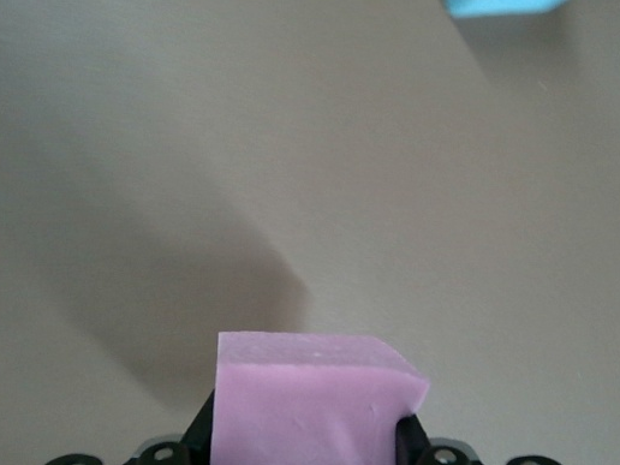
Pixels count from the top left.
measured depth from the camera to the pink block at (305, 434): 0.123 m.
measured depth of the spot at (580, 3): 0.261 m.
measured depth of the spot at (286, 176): 0.226 m.
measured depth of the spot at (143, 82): 0.212 m.
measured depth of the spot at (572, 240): 0.264 m.
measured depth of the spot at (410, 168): 0.240 m.
